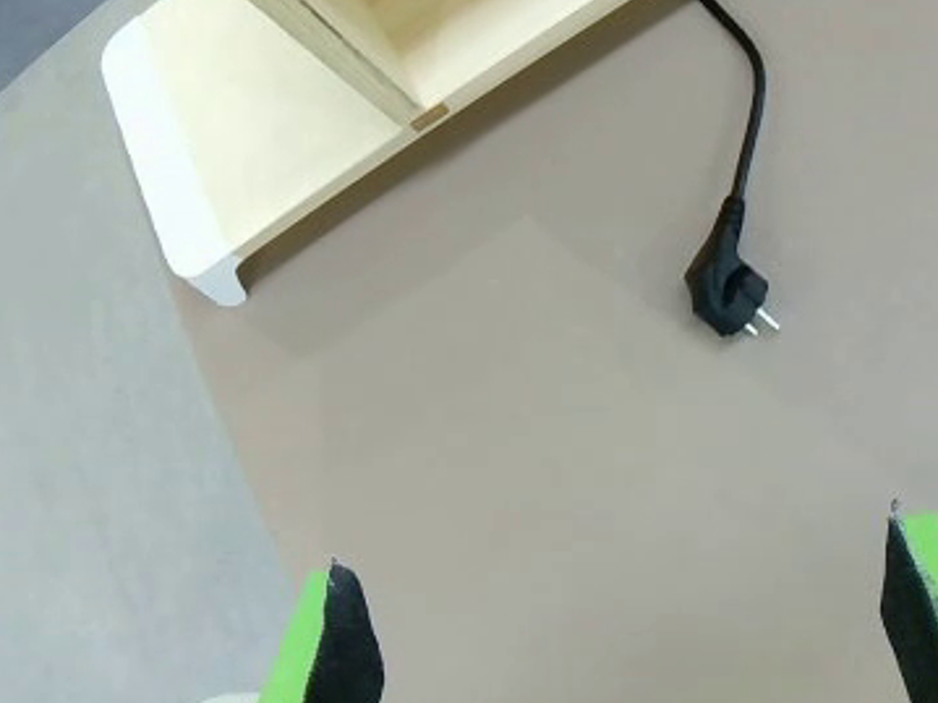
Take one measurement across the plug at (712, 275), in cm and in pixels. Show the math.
Physical size ≈ 3.3 cm
Edge pixels: (685, 283), (748, 265)
Apparent size = sqrt((748 - 685)^2 + (283 - 265)^2) = 66 px
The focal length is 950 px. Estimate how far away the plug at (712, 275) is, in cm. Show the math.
Distance from the camera = focal length * physical size / apparent size = 950 * 3.3 / 66 = 47.5 cm
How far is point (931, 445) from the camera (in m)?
0.452
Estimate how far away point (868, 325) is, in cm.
47.2
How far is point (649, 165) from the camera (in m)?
0.521
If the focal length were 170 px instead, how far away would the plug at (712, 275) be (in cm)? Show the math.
Distance from the camera = focal length * physical size / apparent size = 170 * 3.3 / 66 = 8.5 cm
